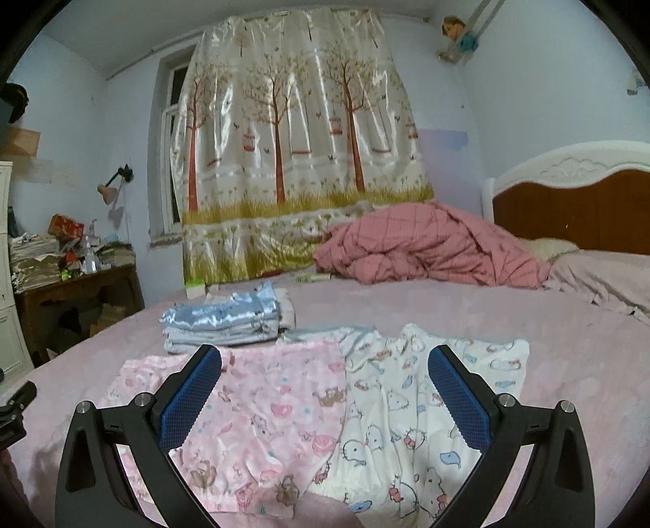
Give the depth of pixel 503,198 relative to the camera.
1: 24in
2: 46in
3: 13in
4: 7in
2

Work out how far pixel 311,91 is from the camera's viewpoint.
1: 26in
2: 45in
2

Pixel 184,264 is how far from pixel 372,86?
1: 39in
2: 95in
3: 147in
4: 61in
4

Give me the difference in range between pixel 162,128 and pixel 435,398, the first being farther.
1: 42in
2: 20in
1

